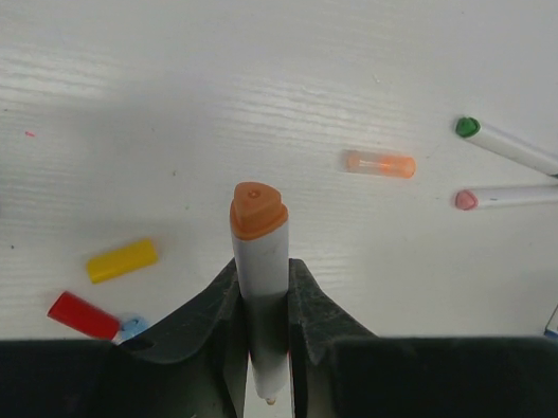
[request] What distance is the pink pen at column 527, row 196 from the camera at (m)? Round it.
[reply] 0.28 meters
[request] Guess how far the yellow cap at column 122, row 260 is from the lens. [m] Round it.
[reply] 0.19 meters
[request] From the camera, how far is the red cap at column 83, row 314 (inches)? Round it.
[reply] 8 inches
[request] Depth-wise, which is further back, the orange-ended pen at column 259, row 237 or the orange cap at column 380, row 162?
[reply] the orange cap
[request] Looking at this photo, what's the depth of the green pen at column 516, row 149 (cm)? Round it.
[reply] 27 centimeters
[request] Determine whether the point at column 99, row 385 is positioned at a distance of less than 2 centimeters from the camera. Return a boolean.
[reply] false
